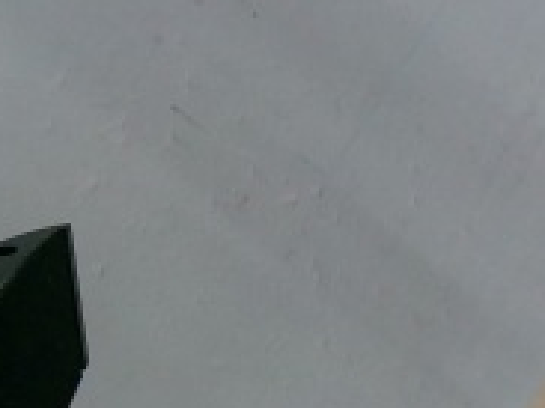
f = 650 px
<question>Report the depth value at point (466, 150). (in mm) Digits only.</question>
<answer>261</answer>
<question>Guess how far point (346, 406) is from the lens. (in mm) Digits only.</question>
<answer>253</answer>
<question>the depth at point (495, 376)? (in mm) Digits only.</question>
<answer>256</answer>
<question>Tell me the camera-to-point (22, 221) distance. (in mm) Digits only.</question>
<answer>251</answer>
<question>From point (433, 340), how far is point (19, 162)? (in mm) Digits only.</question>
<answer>177</answer>
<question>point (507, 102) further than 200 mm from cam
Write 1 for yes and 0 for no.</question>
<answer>1</answer>
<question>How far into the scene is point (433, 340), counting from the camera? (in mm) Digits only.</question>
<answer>256</answer>
